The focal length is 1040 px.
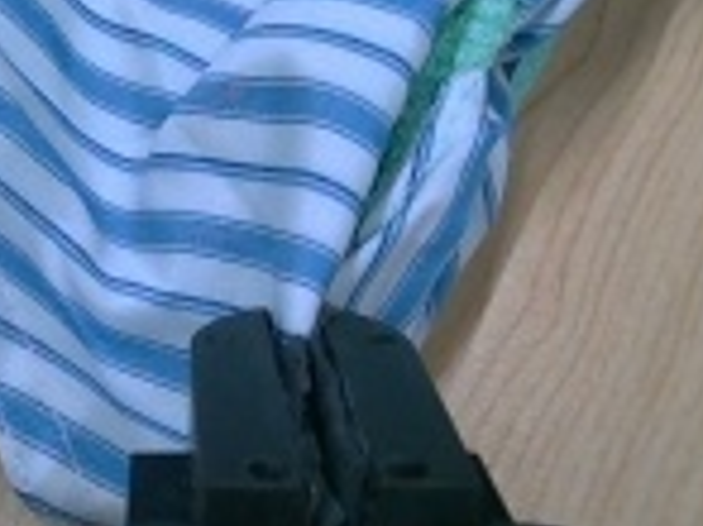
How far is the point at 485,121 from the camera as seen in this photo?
0.12m

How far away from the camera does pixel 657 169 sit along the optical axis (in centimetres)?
14.5

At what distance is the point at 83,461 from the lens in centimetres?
9.7

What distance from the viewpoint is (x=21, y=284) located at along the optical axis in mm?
105

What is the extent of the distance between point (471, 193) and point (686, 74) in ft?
0.17

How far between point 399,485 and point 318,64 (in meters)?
0.05

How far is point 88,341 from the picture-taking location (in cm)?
10.6

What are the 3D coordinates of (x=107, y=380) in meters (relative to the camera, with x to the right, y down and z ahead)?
(-0.025, 0.012, 0.105)

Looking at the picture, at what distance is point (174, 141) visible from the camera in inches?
4.50

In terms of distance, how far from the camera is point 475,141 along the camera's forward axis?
0.372ft

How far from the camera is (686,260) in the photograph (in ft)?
0.46

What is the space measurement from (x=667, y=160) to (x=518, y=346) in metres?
0.03

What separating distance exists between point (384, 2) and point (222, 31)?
0.03m

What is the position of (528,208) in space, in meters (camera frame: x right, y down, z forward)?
(0.022, -0.007, 0.142)

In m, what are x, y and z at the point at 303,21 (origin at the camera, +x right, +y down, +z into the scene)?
(-0.005, -0.025, 0.112)

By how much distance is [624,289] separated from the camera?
13.7 centimetres

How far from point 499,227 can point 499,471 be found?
33 millimetres
